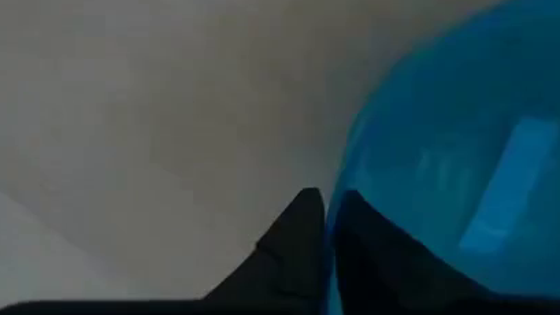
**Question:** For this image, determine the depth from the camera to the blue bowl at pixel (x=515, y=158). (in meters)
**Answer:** 0.123 meters

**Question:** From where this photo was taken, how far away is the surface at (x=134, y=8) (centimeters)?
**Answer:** 11.6 centimeters

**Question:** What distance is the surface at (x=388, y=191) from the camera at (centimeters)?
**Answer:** 12.8 centimeters

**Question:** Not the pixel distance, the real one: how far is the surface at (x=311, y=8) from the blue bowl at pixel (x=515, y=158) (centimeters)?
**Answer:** 7.0 centimeters

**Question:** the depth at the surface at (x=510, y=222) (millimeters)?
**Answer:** 129 millimeters

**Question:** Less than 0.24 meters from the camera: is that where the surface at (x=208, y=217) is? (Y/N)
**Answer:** Y

